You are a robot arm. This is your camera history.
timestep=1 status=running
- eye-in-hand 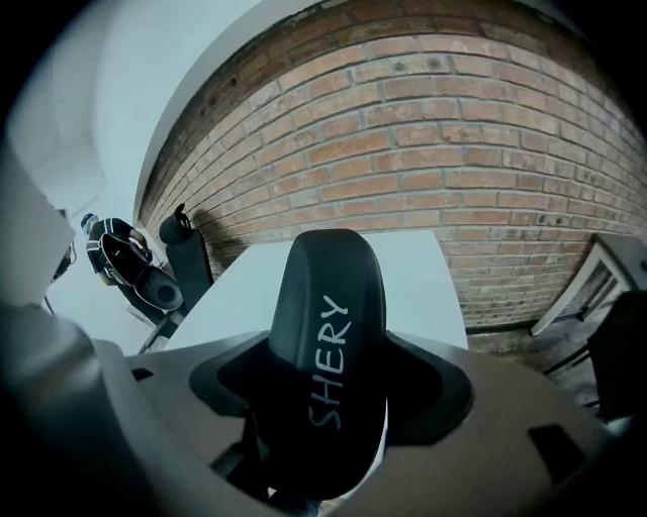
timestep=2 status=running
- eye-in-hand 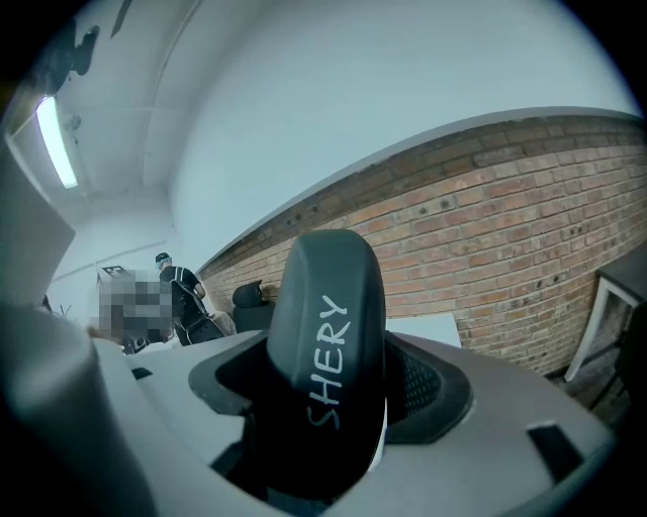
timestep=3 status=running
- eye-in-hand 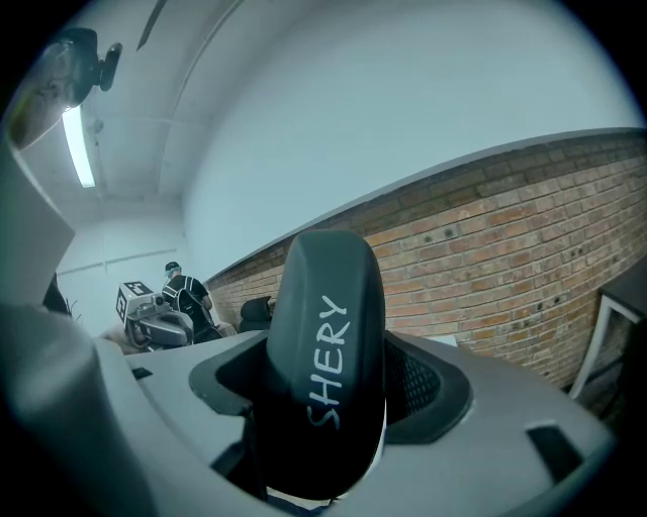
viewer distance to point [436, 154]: 363 millimeters
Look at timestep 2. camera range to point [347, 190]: 639 millimeters
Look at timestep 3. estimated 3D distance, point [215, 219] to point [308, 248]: 1582 millimeters
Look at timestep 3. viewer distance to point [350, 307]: 77 millimeters
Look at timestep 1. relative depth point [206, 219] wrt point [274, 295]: 314 millimeters
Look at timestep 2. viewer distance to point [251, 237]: 1070 millimeters
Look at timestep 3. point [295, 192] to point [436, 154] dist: 588 millimeters
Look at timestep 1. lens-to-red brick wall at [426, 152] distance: 300 millimeters
